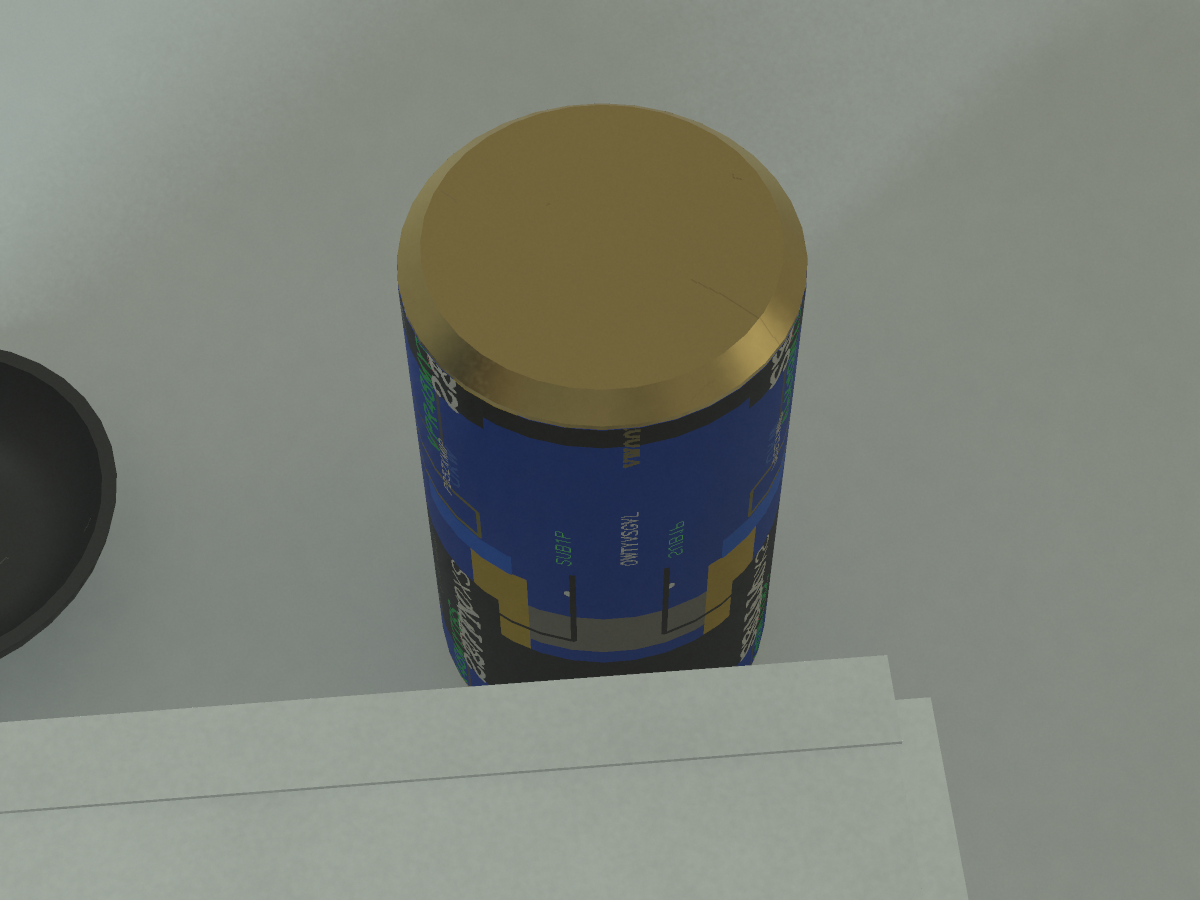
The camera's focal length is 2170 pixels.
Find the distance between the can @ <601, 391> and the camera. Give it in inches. 12.9
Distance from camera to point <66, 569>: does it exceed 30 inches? no
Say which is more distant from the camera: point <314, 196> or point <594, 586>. point <314, 196>
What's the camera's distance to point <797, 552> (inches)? 17.9
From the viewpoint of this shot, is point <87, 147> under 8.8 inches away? no
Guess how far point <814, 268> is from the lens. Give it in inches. 19.5
